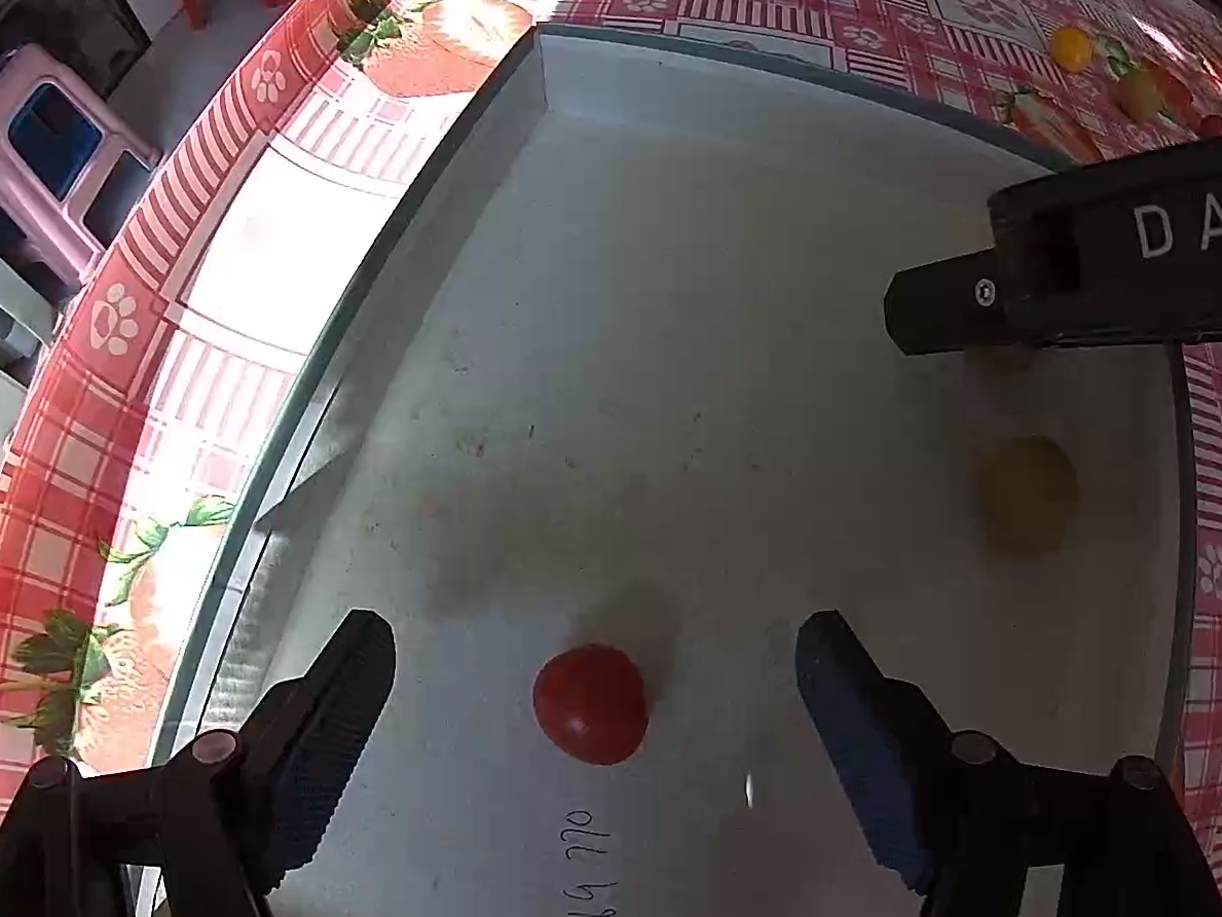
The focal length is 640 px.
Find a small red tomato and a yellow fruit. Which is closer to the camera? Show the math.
Small red tomato: at (590, 691), depth ≈ 11.1 cm
Yellow fruit: at (1070, 46), depth ≈ 19.6 cm
Compare the depths: 11.1 < 19.6
Answer: small red tomato
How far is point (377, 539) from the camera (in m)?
0.14
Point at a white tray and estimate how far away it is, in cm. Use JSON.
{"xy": [607, 390], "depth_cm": 15.4}
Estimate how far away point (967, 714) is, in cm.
11.9
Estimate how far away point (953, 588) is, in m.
0.13
